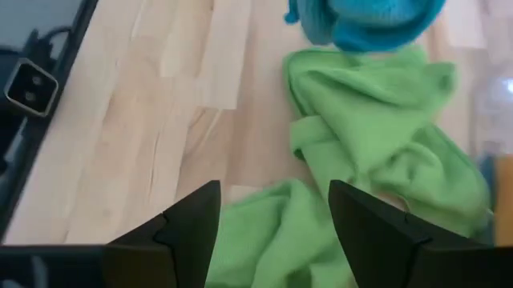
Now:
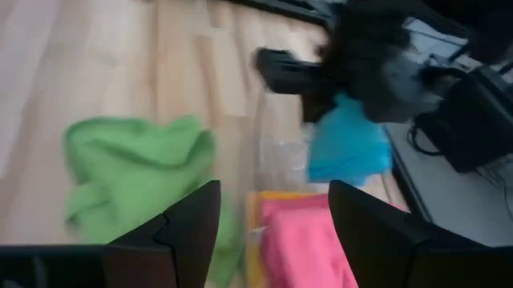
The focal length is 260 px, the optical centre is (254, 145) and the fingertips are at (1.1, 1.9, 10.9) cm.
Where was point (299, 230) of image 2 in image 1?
out of view
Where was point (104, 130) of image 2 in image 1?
[318, 61]
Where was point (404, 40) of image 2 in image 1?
out of view
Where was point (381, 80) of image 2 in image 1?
out of view
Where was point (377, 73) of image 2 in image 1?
out of view
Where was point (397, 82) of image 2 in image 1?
out of view
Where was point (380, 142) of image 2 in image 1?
out of view
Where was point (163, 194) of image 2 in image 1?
[396, 133]
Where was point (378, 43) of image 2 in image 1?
out of view
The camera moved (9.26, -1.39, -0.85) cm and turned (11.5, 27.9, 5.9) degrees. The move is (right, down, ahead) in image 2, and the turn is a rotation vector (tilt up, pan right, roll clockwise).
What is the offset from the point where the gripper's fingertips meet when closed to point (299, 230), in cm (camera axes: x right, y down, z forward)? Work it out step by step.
Same point in image 1: out of view, so can't triangulate
Depth ≈ 22.2 cm
Right of the camera = (x - centre x) × depth / focal length = (299 - 254) × 22.2 / 260 = 3.8 cm
Down from the camera = (y - centre y) × depth / focal length = (230 - 145) × 22.2 / 260 = 7.3 cm
Offset = (right, down, depth) - fingertips = (3.8, 7.3, 22.2) - (1.1, 1.9, 10.9) = (2.7, 5.4, 11.3) cm
Would closing now pinch that exact spot? no
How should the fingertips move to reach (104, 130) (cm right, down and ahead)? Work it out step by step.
Same point in image 1: (318, 61)
Lens distortion: small
With the camera's turn undone = (318, 61) rotated by (-11.5, -27.9, -5.9) degrees = (183, 117)
Parallax in x = 183 - 104 = 79 px
Pixels from centre = 183 - 254 = -71 px
Depth = (focal length × move right - pixels from centre × move ahead) / parallax = (260 × 9.26 - (-71) × (-0.85)) / 79 = (2407.6 - 60.35) / 79 = 2347.25 / 79 = 29.7 cm
Right of the camera ≈ -17.3 cm
Down from the camera ≈ -1.7 cm
Offset = (right, down, depth) - fingertips = (-17.3, -1.7, 29.7) - (1.1, 1.9, 10.9) = (-18.4, -3.6, 18.8) cm
Would closing now pinch that exact spot? no
